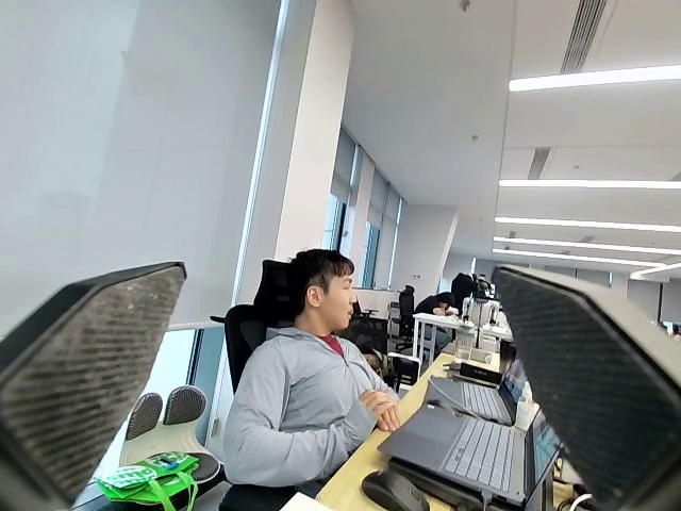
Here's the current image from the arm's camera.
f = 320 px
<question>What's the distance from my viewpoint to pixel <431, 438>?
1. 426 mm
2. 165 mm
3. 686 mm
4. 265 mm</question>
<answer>3.</answer>
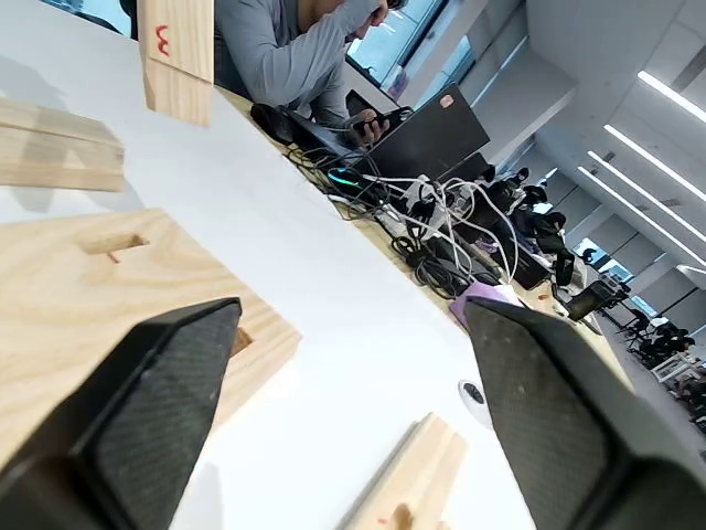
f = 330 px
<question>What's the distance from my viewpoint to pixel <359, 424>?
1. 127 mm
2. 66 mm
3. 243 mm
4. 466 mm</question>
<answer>3.</answer>
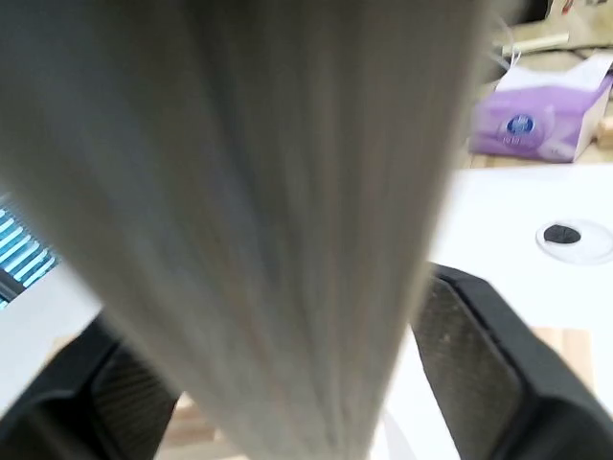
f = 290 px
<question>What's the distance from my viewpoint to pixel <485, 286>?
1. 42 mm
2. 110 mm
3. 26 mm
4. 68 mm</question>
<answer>4.</answer>
